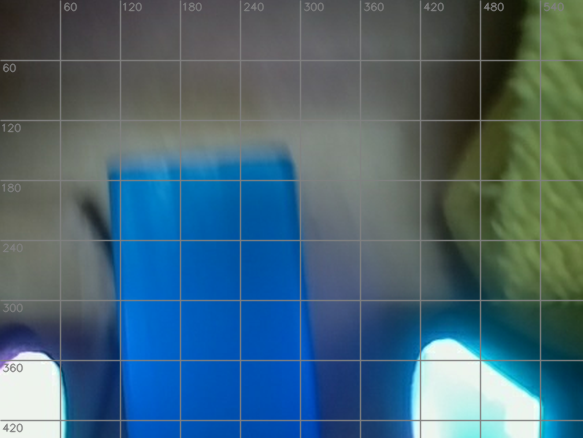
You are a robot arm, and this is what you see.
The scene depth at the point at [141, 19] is 9.7cm.
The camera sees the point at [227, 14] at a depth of 9.9cm.
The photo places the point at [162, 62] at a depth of 9.7cm.
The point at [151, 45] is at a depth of 9.7cm.
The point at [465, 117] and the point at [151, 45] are 7.2cm apart.
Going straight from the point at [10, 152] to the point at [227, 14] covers 5.9cm.
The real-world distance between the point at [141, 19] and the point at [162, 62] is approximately 1.1cm.
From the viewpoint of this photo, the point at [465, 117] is 10.5cm away.
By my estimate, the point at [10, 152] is 9.3cm from the camera.
